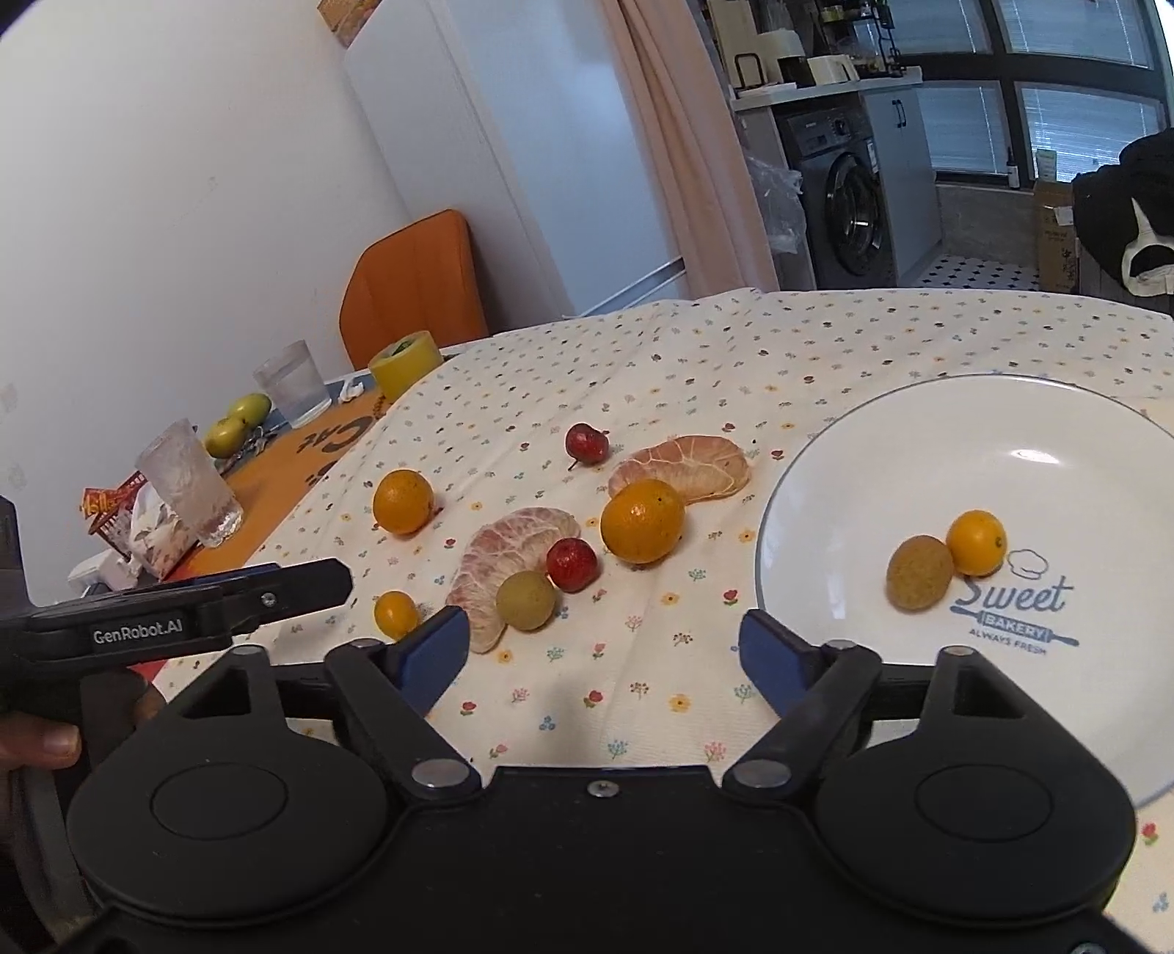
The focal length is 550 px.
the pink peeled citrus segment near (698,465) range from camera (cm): 27.5
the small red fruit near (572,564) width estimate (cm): 2.4
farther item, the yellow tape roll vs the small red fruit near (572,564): yellow tape roll
